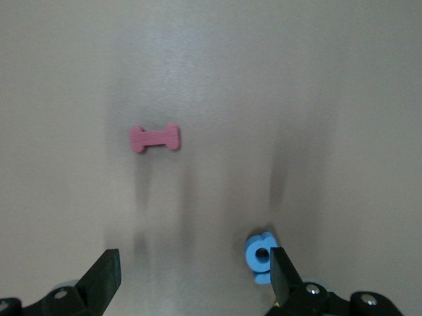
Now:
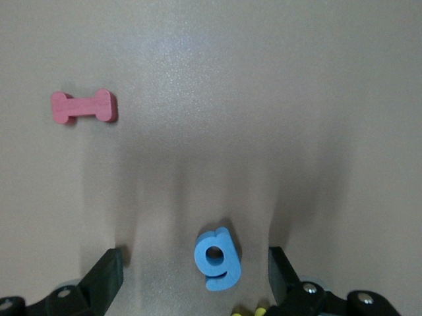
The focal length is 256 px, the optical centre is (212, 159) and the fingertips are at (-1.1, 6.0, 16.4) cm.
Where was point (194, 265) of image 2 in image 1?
[245, 263]
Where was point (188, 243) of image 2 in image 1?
[240, 245]
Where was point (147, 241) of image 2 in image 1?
[205, 245]
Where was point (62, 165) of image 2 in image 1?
[136, 184]
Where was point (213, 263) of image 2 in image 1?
[261, 261]
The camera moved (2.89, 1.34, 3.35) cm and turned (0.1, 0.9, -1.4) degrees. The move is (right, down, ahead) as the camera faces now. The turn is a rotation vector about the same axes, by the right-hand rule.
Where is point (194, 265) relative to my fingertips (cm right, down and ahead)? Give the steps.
Match in image 1: (245, 263)
Lens distortion: small
With the camera's turn undone = (245, 263) rotated by (-0.1, -0.9, 1.4) degrees = (238, 264)
Shift in x = 238 - 194 = 44 px
Pixels from centre = 238 - 212 = 26 px
Depth = (focal length · move right - pixels from centre · move ahead) / shift = (256 · 2.89 - 26 · 3.35) / 44 = (739.84 - 87.1) / 44 = 652.74 / 44 = 14.8 cm
Right of the camera = (x - centre x) · depth / focal length = (194 - 212) · 14.8 / 256 = -1.0 cm
Down from the camera = (y - centre y) · depth / focal length = (265 - 159) · 14.8 / 256 = 6.1 cm
From the fingertips = (right, down, depth) - fingertips = (-1.0, 6.1, 14.8) - (-1.1, 6.0, 16.4) = (0.1, 0.1, -1.6) cm
Between the fingers? yes
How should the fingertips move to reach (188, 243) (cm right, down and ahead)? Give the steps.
Match in image 1: (240, 245)
Lens distortion: small
With the camera's turn undone = (240, 245) rotated by (-0.1, -0.9, 1.4) degrees = (234, 246)
Shift in x = 234 - 188 = 46 px
Pixels from centre = 234 - 212 = 22 px
Depth = (focal length · move right - pixels from centre · move ahead) / shift = (256 · 2.89 - 22 · 3.35) / 46 = (739.84 - 73.7) / 46 = 666.14 / 46 = 14.5 cm
Right of the camera = (x - centre x) · depth / focal length = (188 - 212) · 14.5 / 256 = -1.4 cm
Down from the camera = (y - centre y) · depth / focal length = (243 - 159) · 14.5 / 256 = 4.8 cm
From the fingertips = (right, down, depth) - fingertips = (-1.4, 4.8, 14.5) - (-1.1, 6.0, 16.4) = (-0.3, -1.2, -1.9) cm
Between the fingers? maybe
